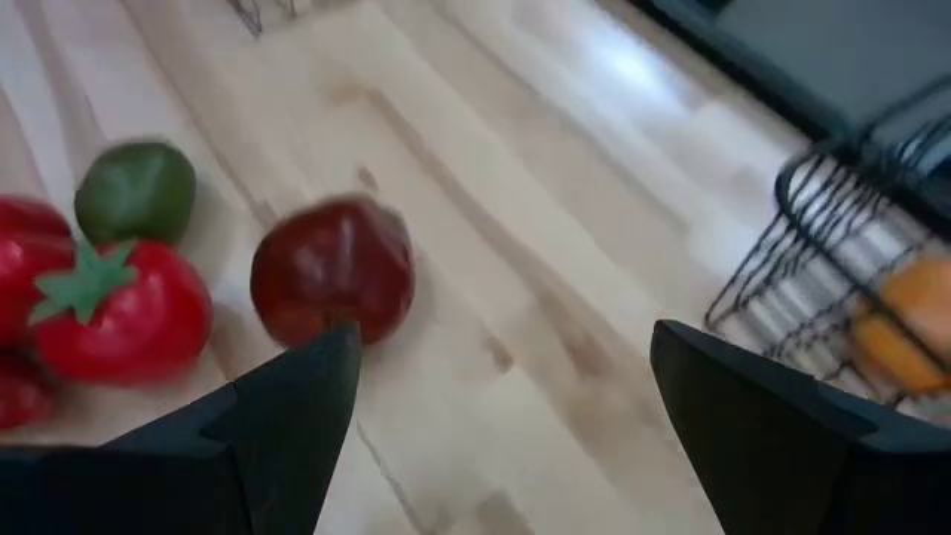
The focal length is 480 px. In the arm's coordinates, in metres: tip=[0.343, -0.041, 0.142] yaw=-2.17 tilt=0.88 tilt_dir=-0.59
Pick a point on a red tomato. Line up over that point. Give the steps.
Red tomato: at (24, 394)
Spot straight below the gripper: (496, 450)
Offset right in the picture ≈ -0.213 m
Offset up in the picture ≈ 0.016 m
Picture right, in the arm's axes = (cos(yaw), sin(yaw)) = (cos(-2.17), sin(-2.17)) = (-0.564, -0.826)
Picture up, in the arm's axes = (-sin(yaw), cos(yaw)) = (0.826, -0.564)
Move = offset right · picture right + offset up · picture up = -0.213 · (-0.564, -0.826) + 0.016 · (0.826, -0.564) = (0.133, 0.167) m
New position = tip + move = (0.343, -0.041) + (0.133, 0.167) = (0.476, 0.126) m
Length of the move = √(0.133² + 0.167²) = 0.213 m
Lined up already (within 0.02 m)? 0.213 ≥ 0.02, so no
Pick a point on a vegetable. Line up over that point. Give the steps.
Vegetable: at (332, 268)
Spot straight below the gripper: (496, 450)
Offset right in the picture ≈ -0.071 m
Offset up in the picture ≈ 0.062 m
Picture right, in the arm's axes = (cos(yaw), sin(yaw)) = (cos(-2.17), sin(-2.17)) = (-0.564, -0.826)
Picture up, in the arm's axes = (-sin(yaw), cos(yaw)) = (0.826, -0.564)
Move = offset right · picture right + offset up · picture up = -0.071 · (-0.564, -0.826) + 0.062 · (0.826, -0.564) = (0.091, 0.024) m
New position = tip + move = (0.343, -0.041) + (0.091, 0.024) = (0.434, -0.017) m
Length of the move = √(0.091² + 0.024²) = 0.094 m
Lined up already (within 0.02 m)? 0.094 ≥ 0.02, so no
